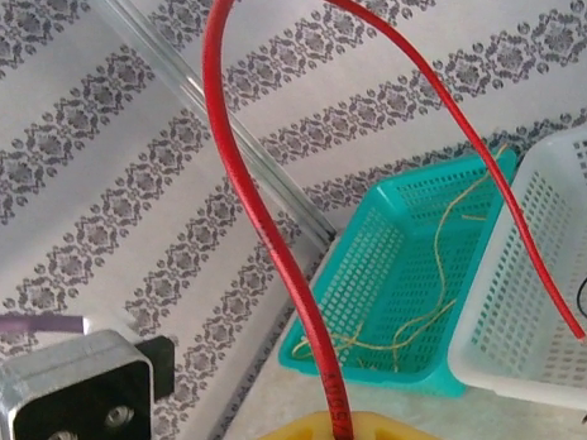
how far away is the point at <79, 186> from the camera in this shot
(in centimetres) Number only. 78.4
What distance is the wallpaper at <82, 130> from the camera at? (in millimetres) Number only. 798
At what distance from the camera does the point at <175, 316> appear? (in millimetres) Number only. 852
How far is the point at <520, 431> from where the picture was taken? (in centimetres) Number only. 47.1
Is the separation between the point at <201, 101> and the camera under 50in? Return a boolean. True
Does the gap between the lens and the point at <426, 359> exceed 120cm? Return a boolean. False
